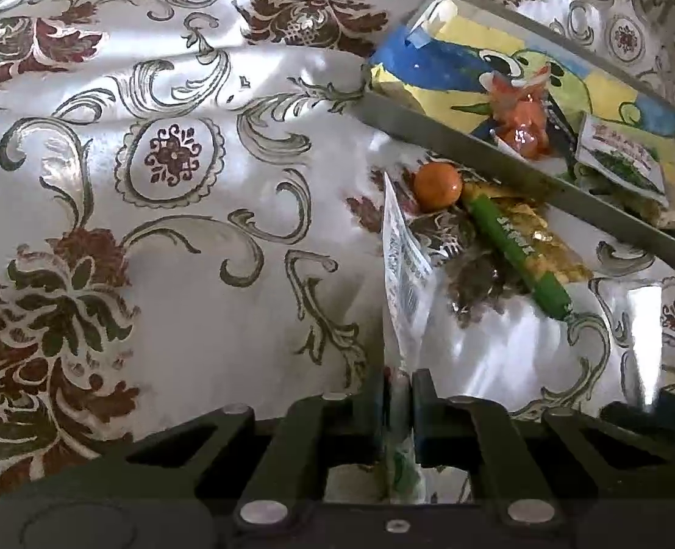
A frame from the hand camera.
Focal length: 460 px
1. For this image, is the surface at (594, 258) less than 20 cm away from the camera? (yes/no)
no
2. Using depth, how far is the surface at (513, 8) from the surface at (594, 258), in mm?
It comes to 351 mm.
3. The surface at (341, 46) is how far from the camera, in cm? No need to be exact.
It's 42 cm away.
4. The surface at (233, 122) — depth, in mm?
Looks like 297 mm.
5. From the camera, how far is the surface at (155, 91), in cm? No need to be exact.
28 cm, roughly.
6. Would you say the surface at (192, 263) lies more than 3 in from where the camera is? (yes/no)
yes
